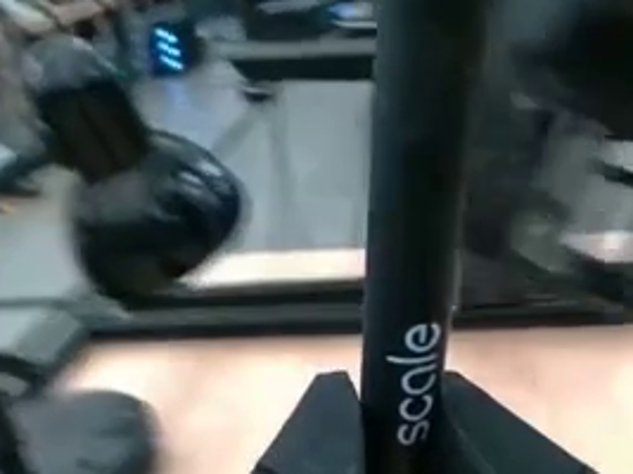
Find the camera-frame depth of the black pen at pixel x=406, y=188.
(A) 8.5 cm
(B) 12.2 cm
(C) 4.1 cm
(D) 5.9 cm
(A)
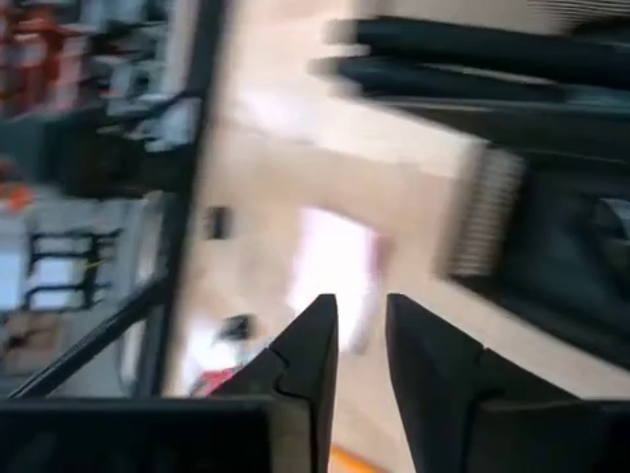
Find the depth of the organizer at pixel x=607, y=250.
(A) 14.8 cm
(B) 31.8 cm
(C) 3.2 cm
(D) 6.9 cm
(A)
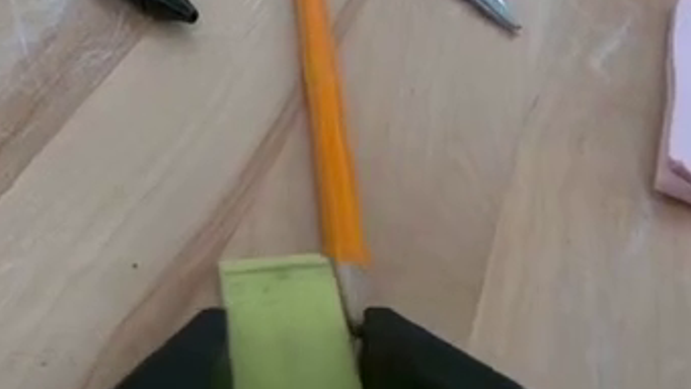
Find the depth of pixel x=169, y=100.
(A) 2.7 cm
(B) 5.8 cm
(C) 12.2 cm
(C)
